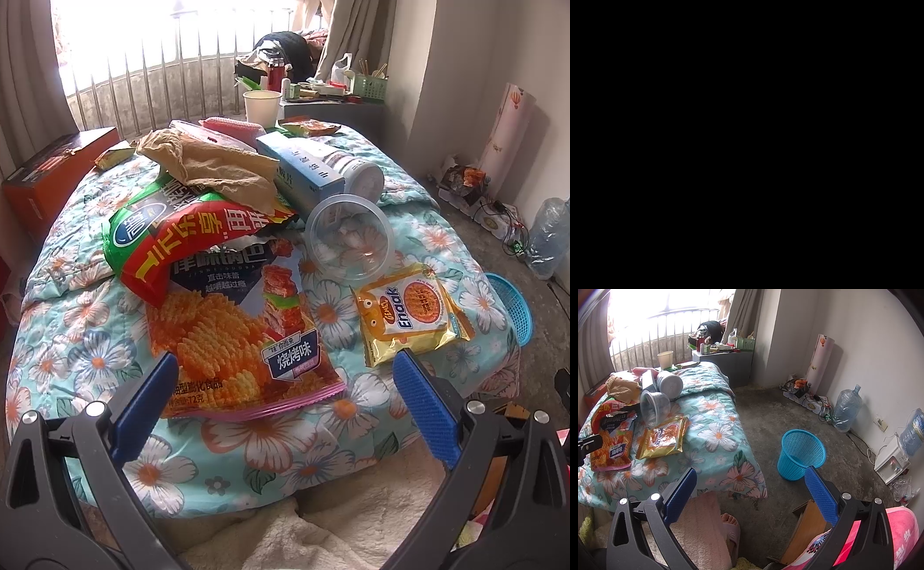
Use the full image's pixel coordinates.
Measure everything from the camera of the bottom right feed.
> How far apart, point to point, are the spot at pixel <855, 467> and the blue bin located at <800, 454>?
[A] 0.573 m
[B] 0.266 m
A
> Who's farther from the camera here, the spot at pixel <813, 531> or the blue bin located at <800, 454>?
[A] the spot at pixel <813, 531>
[B] the blue bin located at <800, 454>
B
> What's the straight distance from the spot at pixel <792, 392> over to the spot at pixel <756, 361>?
[A] 0.948 m
[B] 0.563 m
B
> Depth of the spot at pixel <714, 458> from the viewer?
[A] 0.386 m
[B] 0.214 m
[C] 0.119 m
B
> Is the spot at pixel <792, 392> in front of the spot at pixel <855, 467>, as seen from the camera?
[A] Yes
[B] No
B
> Compare the depth of the spot at pixel <756, 361> and the spot at pixel <667, 346>; which is closer to the camera?
[A] the spot at pixel <667, 346>
[B] the spot at pixel <756, 361>
B
> How far is the spot at pixel <838, 337> from me, looking through this camera?
[A] 0.462 m
[B] 0.923 m
[C] 0.653 m
B
> Could you work out the distance between the spot at pixel <838, 337> and the spot at pixel <813, 531>?
[A] 1.672 m
[B] 0.814 m
[C] 3.437 m
A
